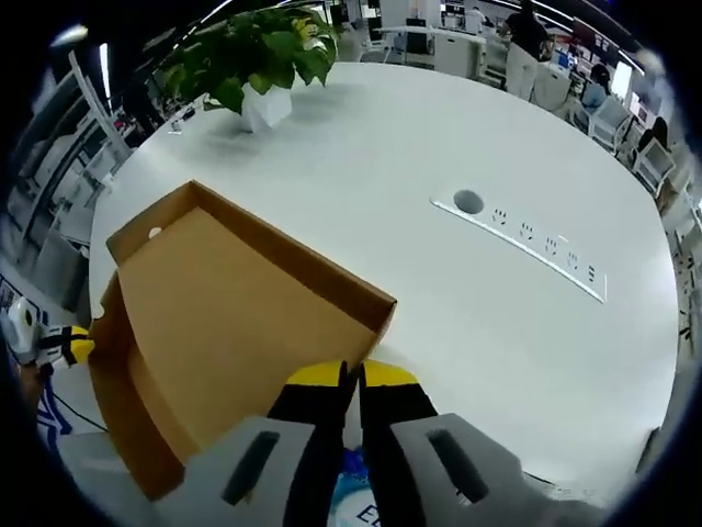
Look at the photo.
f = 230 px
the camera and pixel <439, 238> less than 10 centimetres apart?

no

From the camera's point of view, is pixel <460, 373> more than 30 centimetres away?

no

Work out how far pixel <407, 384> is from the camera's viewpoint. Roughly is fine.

Close to 8 centimetres.

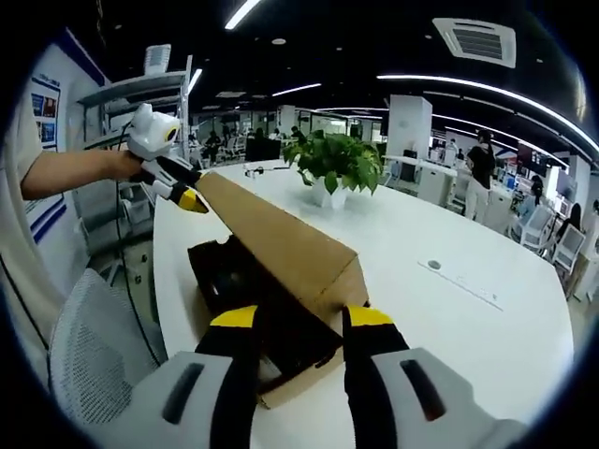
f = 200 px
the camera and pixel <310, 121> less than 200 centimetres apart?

no

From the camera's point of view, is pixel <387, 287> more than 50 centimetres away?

no

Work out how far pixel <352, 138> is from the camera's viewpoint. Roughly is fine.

Close to 63 centimetres.

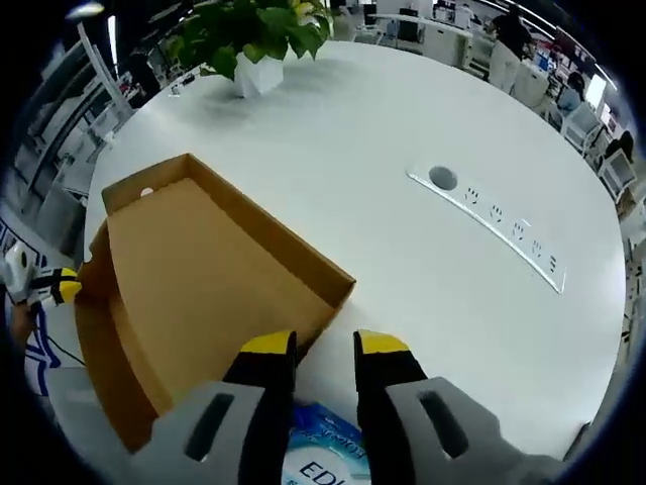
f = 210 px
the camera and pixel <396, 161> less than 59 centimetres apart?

yes

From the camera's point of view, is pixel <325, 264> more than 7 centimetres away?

yes

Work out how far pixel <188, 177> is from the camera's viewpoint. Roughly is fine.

Close to 27 centimetres.

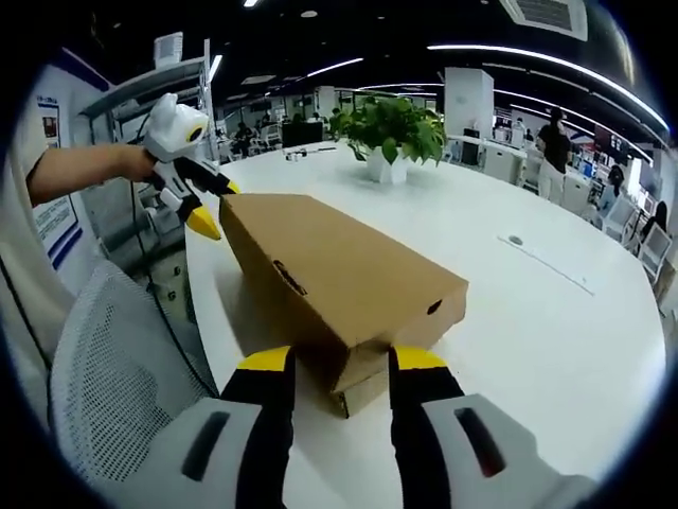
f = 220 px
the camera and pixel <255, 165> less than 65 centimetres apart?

no

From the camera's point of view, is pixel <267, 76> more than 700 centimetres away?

no

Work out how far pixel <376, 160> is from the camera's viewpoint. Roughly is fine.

Close to 67 centimetres.

